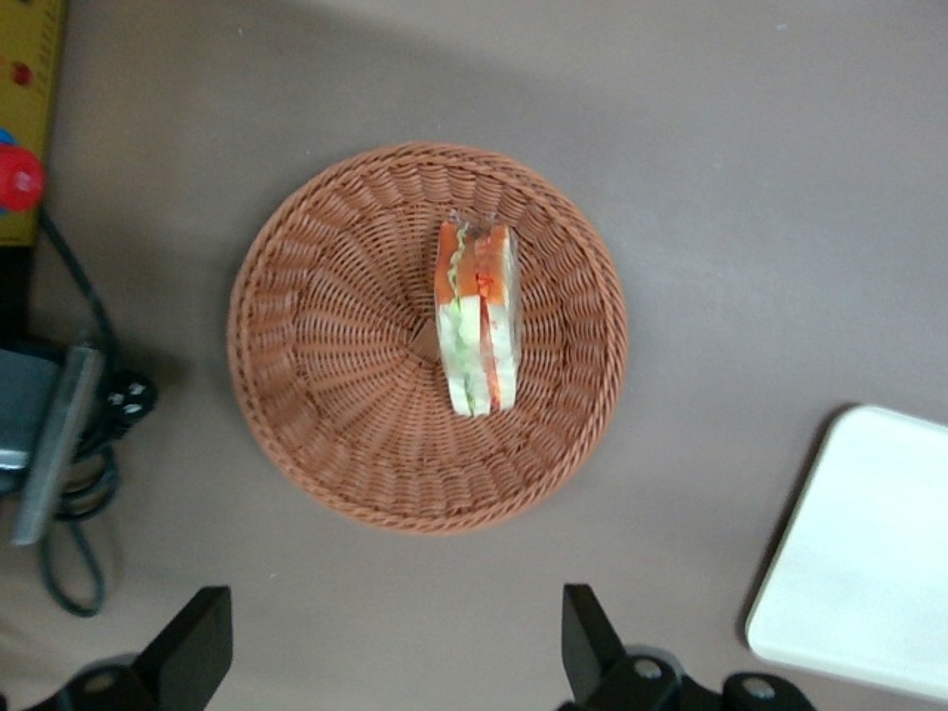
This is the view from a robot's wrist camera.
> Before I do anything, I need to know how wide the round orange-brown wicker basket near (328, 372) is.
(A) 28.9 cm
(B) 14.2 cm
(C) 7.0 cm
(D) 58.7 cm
A
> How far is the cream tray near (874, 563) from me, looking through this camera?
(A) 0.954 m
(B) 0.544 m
B
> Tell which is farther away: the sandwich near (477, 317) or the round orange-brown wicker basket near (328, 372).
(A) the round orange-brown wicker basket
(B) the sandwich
A
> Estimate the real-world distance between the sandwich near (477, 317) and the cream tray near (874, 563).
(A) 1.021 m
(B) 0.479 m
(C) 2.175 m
B
